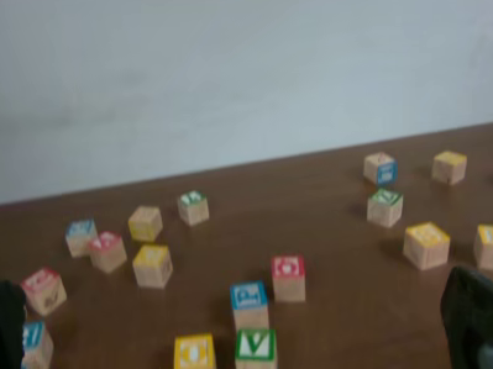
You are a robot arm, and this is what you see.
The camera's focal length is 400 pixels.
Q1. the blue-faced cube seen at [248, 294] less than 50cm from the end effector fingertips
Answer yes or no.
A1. yes

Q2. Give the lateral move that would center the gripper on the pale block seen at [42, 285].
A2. left: 18.0cm

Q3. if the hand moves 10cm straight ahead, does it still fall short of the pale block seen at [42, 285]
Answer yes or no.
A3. yes

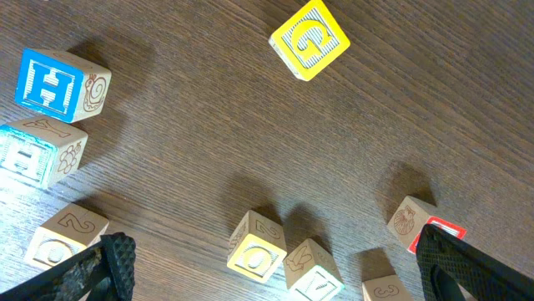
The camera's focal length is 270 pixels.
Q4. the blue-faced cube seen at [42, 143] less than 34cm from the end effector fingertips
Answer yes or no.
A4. yes

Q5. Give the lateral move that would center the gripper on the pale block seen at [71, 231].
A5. left: 12.5cm

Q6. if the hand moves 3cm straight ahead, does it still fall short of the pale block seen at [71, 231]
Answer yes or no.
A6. yes

